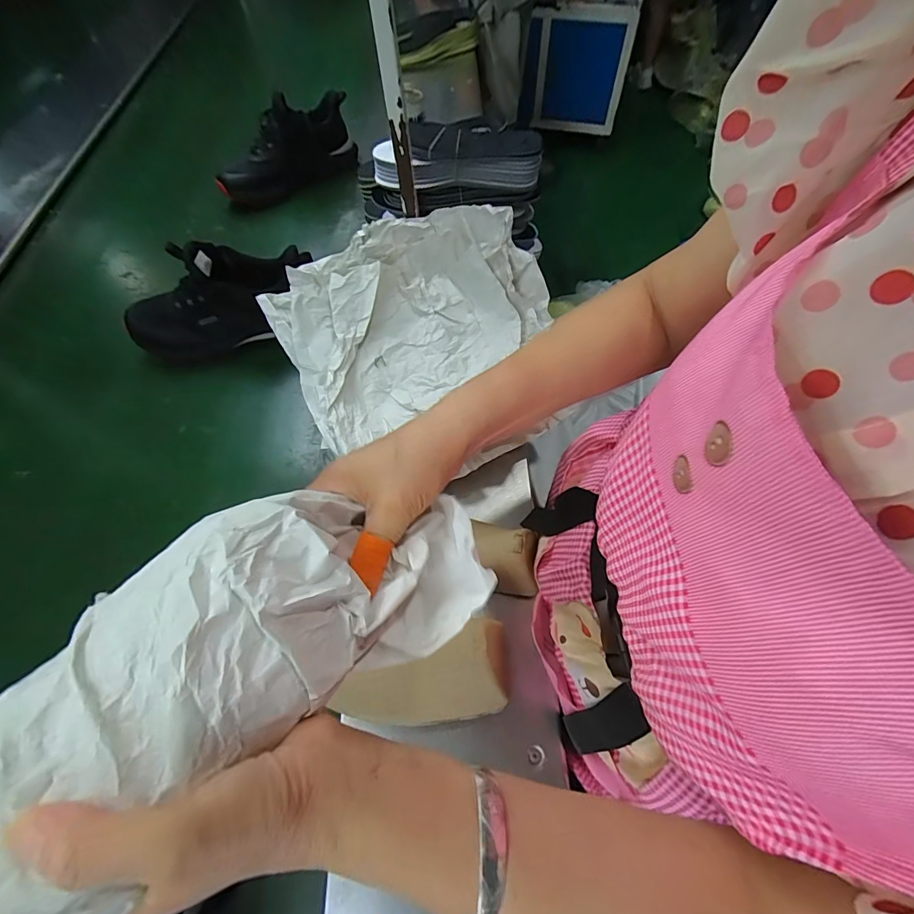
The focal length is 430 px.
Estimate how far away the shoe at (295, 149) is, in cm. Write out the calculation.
Opposite edges: (216, 180), (344, 120)
Real size across the view ≈ 31.1 cm
Size in the image = √((344 − 216)² + (180 − 120)²) = 141 px
Depth = focal length × real size / size in the image = 430 × 31.1 / 141 = 94.8 cm
